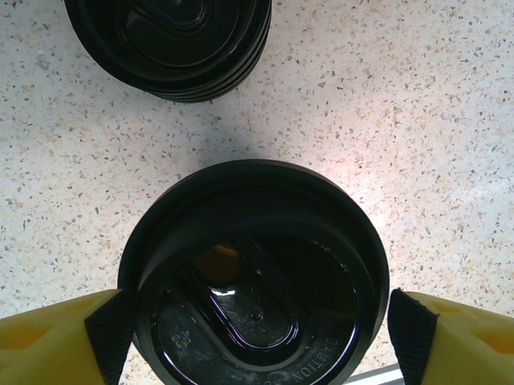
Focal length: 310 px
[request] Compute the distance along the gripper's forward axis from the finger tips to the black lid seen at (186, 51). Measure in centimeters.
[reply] ~9.5 centimeters
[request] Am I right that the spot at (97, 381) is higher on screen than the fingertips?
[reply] no
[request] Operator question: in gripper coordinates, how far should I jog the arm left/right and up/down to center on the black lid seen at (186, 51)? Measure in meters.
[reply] 0.037 meters to the left / 0.065 meters up
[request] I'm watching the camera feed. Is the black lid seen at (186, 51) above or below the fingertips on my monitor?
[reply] above
